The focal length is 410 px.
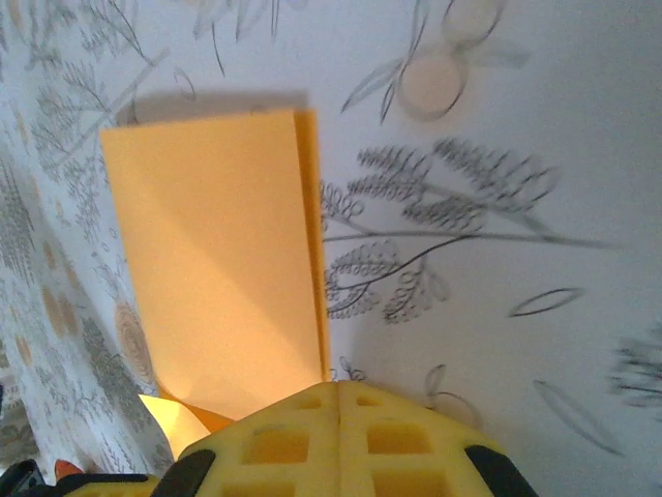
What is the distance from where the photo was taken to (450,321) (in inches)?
2.88

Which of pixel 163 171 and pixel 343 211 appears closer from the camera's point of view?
pixel 343 211

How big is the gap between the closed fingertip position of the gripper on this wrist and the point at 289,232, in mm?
41

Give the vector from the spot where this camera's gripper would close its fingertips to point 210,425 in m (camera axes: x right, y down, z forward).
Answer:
(-0.047, 0.030, 0.056)

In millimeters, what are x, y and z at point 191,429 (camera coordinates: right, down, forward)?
(-57, 72, 160)

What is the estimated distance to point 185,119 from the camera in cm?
11.4

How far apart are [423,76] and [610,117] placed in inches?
1.09

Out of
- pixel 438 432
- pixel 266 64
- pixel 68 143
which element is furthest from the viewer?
pixel 68 143

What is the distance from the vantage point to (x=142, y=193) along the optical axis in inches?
5.40

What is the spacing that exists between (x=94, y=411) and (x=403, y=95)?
0.308 metres

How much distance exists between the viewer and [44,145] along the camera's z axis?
0.206 meters

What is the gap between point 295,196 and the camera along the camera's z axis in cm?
8.9

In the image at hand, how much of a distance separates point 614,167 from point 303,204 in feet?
0.186

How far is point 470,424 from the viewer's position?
76 millimetres

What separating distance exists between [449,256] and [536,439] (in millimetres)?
34

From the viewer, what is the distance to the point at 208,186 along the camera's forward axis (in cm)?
10.9

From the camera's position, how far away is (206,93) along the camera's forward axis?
0.343 feet

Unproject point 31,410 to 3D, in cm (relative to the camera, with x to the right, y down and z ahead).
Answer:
(-38.3, 20.6, 50.6)

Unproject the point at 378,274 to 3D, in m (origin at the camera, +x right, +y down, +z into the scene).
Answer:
(0.009, 0.005, 0.082)

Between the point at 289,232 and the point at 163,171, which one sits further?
the point at 163,171

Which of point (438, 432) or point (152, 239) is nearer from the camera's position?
point (438, 432)

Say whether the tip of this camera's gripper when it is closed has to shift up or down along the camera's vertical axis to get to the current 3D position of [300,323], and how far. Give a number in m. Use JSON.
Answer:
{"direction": "up", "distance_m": 0.017}

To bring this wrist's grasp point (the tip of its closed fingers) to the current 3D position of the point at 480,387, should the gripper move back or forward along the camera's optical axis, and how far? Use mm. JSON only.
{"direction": "back", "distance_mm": 21}

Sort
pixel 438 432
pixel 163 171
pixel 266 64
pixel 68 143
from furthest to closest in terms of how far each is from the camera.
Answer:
pixel 68 143, pixel 163 171, pixel 266 64, pixel 438 432

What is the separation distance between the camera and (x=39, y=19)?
168mm

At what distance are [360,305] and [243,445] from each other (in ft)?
0.118

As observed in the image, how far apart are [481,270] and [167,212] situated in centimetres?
10.0
